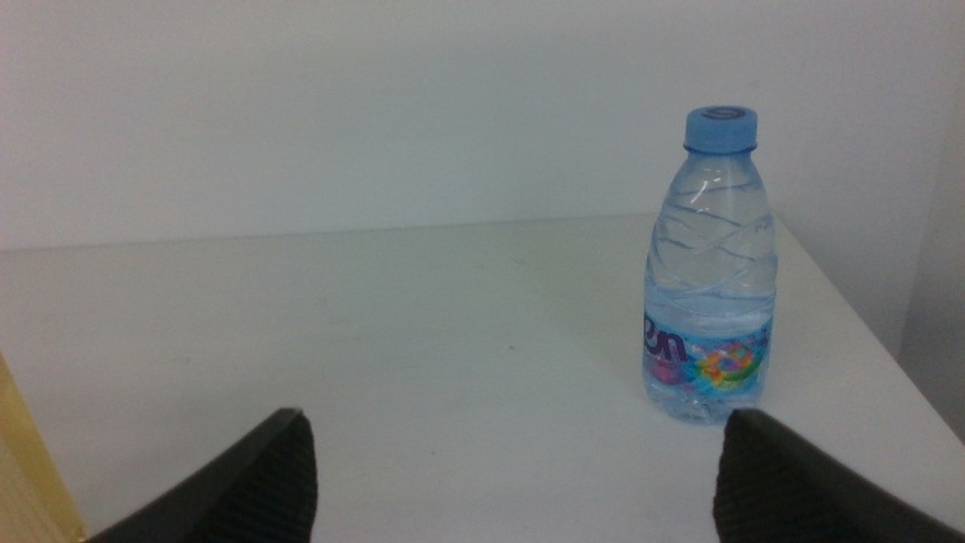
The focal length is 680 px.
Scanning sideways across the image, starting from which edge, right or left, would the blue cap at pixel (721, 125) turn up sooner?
right

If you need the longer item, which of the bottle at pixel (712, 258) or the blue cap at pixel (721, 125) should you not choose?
the blue cap

